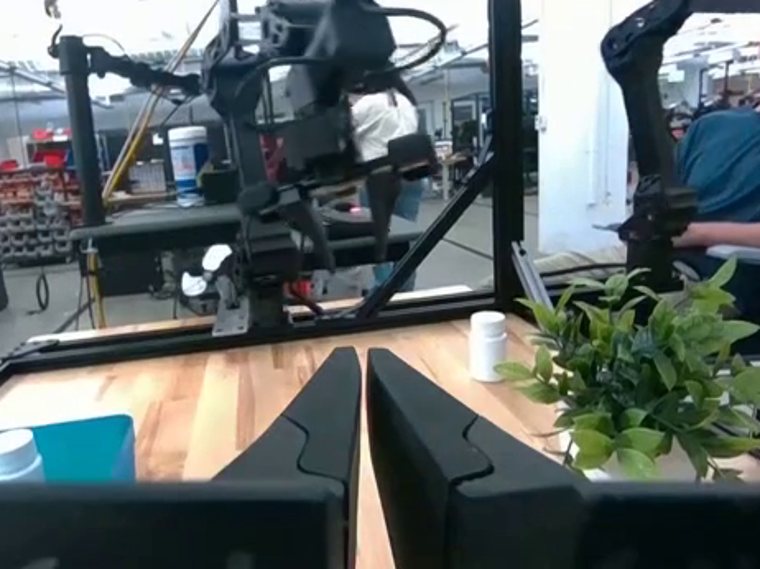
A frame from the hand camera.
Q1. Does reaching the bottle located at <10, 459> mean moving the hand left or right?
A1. left

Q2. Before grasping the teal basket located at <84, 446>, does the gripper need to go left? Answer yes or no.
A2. yes

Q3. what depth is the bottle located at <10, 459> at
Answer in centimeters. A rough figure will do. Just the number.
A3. 38

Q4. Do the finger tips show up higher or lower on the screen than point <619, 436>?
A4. higher

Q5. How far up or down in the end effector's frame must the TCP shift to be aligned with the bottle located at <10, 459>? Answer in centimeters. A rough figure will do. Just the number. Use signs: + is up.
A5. -20

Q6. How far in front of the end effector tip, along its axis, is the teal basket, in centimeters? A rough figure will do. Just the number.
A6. 26

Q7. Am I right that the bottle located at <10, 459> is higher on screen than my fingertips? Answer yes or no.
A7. no

